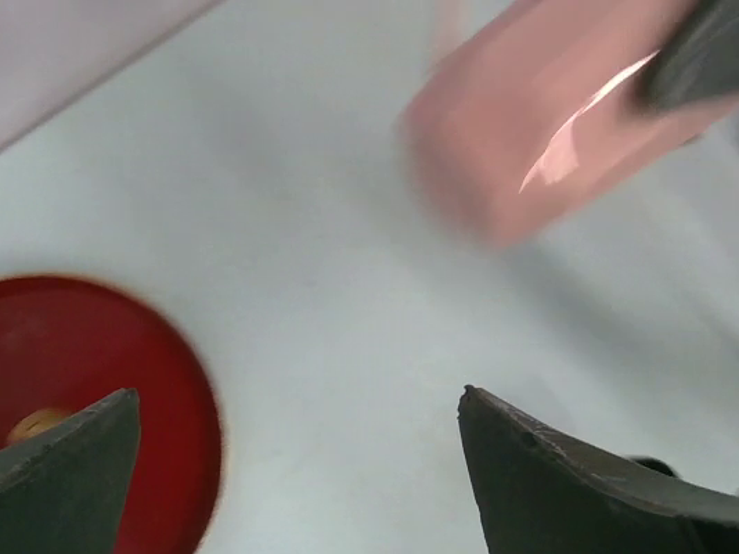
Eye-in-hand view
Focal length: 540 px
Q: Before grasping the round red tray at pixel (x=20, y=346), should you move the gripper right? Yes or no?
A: no
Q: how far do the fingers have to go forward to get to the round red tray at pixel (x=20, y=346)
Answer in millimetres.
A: Counting only the direction the gripper points, the round red tray at pixel (x=20, y=346) is ahead of the jaw tips by 212mm.
